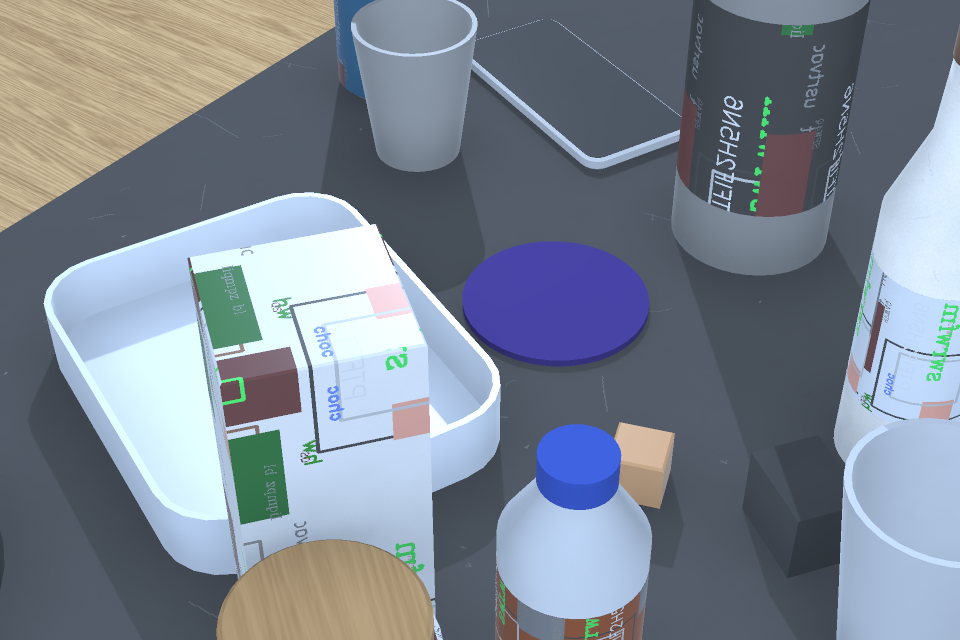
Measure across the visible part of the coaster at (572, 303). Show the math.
True size ≈ 9.9 cm
Opposite edges: (462, 303), (648, 303)
Size in the image = 648 - 462 = 186 px
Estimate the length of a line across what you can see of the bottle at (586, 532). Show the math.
True size ≈ 5.7 cm
Opposite edges: (496, 532), (651, 532)
Size in the image = 651 - 496 = 155 px
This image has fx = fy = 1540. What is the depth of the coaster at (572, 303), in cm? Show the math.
Distance = focal length · true size / size in the image = 1540 · 9.9 / 186 = 82.0 cm
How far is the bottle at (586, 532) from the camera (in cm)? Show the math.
Distance = focal length · true size / size in the image = 1540 · 5.7 / 155 = 56.6 cm
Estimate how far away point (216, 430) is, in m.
0.592
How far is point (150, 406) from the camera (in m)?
0.759
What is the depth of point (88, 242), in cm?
86.5
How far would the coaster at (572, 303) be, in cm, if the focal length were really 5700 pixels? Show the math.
Distance = focal length · true size / size in the image = 5700 · 9.9 / 186 = 303.4 cm
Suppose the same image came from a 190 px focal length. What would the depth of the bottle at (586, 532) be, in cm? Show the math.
Distance = focal length · true size / size in the image = 190 · 5.7 / 155 = 7.0 cm
